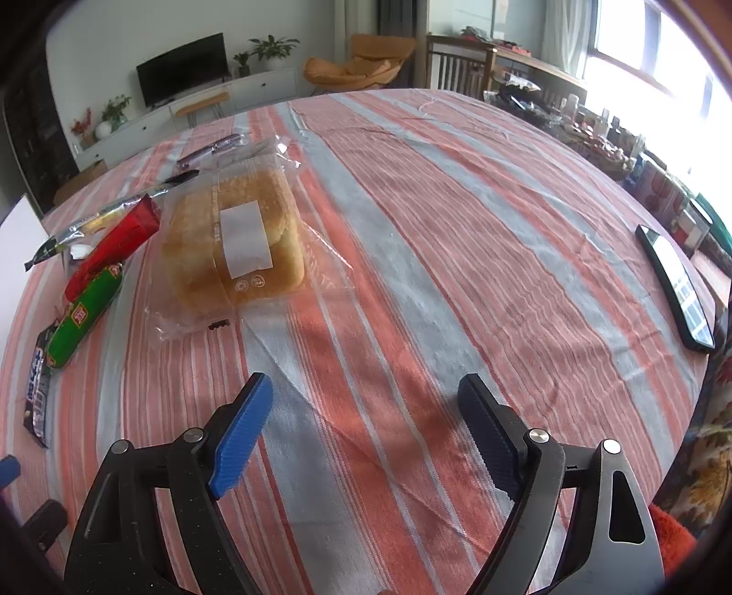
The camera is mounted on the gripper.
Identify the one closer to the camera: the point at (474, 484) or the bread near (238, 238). point at (474, 484)
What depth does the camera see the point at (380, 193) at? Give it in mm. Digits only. 234
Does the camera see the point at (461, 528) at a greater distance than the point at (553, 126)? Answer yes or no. no
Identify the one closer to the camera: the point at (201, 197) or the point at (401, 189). point at (201, 197)
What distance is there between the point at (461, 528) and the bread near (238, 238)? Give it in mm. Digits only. 172
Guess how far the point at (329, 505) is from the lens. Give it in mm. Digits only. 97
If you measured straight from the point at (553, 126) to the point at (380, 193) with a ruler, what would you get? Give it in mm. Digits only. 702
